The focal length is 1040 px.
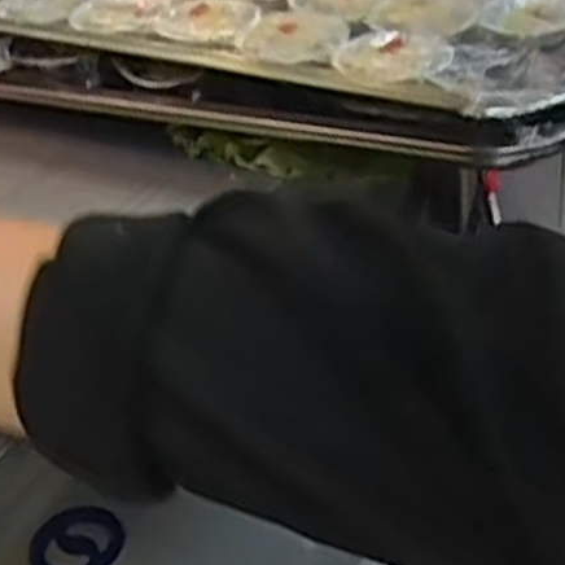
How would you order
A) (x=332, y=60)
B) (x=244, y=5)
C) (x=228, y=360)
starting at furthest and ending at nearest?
1. (x=244, y=5)
2. (x=332, y=60)
3. (x=228, y=360)

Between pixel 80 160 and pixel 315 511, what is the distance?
11.93 inches

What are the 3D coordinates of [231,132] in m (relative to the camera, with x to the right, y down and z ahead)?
(-0.025, -0.073, 0.504)

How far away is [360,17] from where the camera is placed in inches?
20.46

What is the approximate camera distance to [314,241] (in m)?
0.306

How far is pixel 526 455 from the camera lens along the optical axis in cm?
25.8

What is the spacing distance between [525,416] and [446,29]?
285mm

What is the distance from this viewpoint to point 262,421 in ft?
0.955

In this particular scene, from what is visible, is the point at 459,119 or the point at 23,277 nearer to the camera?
the point at 23,277

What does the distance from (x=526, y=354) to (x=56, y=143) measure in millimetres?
360

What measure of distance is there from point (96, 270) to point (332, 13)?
264 millimetres

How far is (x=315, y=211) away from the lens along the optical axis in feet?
1.013

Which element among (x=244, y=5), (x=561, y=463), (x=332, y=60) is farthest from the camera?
(x=244, y=5)

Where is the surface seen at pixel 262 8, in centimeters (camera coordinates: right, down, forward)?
(-1.0, -14.2, 53.5)

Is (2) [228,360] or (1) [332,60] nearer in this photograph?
(2) [228,360]

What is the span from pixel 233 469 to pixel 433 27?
271 millimetres

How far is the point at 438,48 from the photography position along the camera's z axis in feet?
1.538

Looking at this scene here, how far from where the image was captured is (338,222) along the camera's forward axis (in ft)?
1.004

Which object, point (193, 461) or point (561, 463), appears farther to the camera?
point (193, 461)

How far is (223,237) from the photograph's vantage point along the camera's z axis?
317 mm

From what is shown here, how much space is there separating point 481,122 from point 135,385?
0.197 m

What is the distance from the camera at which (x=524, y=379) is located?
0.264 meters

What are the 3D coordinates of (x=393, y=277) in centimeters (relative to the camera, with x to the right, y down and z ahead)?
(3.1, -0.1, 29.3)
